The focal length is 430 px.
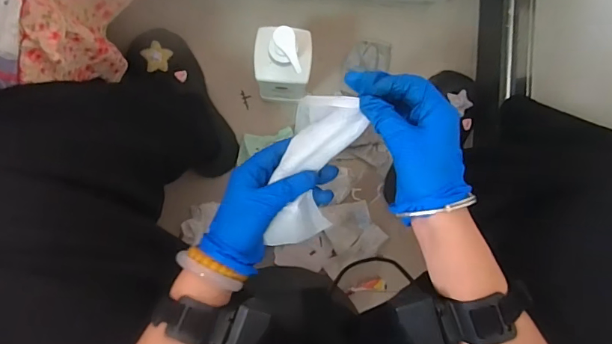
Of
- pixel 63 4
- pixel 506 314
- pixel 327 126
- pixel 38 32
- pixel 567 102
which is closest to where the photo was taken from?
pixel 506 314

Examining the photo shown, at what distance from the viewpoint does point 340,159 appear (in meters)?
0.81

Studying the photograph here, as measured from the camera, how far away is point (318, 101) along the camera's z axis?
402 millimetres

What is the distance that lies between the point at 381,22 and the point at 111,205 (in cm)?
63.5

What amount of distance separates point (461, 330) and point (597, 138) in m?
0.29

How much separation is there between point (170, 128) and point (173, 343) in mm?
372

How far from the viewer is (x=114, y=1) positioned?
65.7 cm

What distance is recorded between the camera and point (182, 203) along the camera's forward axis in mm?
660

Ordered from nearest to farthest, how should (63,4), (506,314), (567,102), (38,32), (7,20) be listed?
(506,314)
(7,20)
(38,32)
(63,4)
(567,102)

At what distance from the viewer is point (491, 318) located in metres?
0.33

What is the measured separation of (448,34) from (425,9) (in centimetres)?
6.7

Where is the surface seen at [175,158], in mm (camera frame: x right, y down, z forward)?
(-198, -21, 660)

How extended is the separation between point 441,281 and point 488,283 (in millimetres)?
36

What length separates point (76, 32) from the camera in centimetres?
55.0

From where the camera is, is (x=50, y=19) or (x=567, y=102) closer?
(x=50, y=19)

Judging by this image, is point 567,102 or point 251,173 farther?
point 567,102

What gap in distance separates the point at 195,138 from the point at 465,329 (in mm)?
506

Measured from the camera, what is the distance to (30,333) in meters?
0.38

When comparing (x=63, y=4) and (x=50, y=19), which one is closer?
(x=50, y=19)

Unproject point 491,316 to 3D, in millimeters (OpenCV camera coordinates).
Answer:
(140, 109, 325)

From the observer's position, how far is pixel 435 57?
85.4 centimetres

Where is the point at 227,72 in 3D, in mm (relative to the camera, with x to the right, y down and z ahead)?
(-146, -186, 809)

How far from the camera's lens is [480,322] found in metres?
0.33
